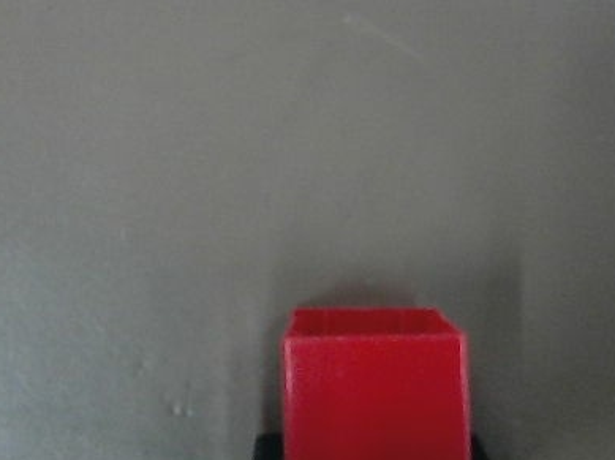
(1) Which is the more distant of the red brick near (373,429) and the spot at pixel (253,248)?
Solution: It's the spot at pixel (253,248).
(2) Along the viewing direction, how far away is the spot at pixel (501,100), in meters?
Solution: Roughly 0.159 m from the viewpoint.
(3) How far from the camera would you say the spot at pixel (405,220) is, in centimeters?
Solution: About 15.8 cm.
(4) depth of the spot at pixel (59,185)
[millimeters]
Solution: Roughly 154 mm.
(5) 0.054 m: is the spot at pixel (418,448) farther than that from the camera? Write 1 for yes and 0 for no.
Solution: 1
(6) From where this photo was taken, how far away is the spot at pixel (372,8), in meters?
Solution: Maybe 0.156 m.
